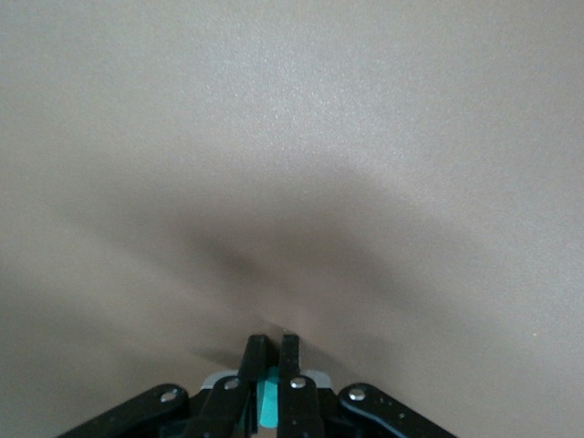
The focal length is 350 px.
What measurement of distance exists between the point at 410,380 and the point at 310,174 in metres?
0.10

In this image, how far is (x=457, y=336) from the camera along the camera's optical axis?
0.15m

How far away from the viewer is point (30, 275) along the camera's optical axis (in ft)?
0.50

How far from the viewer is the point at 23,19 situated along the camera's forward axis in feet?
0.44

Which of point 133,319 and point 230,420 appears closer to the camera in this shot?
point 230,420

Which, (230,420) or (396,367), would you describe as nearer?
(230,420)

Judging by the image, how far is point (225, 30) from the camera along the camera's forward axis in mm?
135

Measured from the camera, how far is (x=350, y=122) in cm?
14.0

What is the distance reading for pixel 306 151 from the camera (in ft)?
0.47

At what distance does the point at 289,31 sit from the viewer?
13.5 cm

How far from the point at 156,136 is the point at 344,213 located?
8.2 centimetres

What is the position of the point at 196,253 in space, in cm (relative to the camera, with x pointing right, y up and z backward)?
(-4.1, -1.3, -14.9)

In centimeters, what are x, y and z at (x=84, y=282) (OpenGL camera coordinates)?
(-9.1, -2.6, -15.2)

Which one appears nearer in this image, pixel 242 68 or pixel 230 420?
pixel 230 420

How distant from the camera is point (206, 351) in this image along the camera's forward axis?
157mm

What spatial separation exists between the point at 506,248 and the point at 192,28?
155mm

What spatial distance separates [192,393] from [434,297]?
0.381 ft

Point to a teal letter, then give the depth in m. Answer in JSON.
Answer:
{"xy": [266, 403], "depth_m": 0.140}
